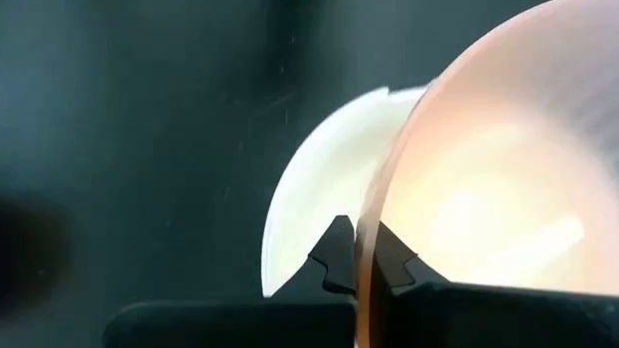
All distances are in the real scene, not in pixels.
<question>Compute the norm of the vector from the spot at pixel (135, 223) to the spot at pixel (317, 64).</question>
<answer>About 0.186 m.</answer>
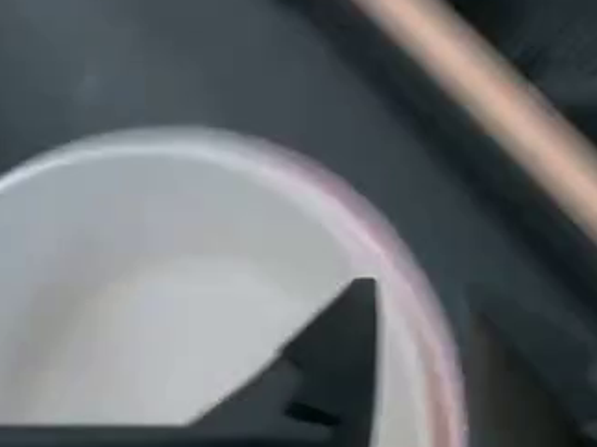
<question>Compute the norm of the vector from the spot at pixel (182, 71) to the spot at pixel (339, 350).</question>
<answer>About 0.279 m.</answer>
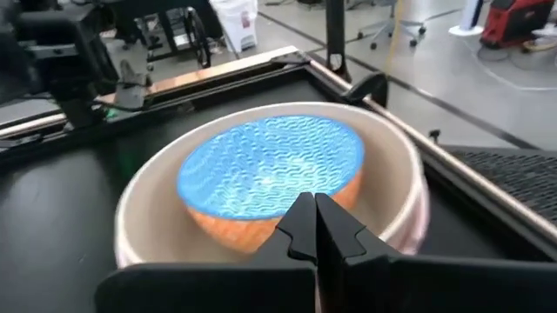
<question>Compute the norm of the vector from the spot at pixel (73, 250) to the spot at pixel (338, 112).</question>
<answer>About 0.314 m.</answer>
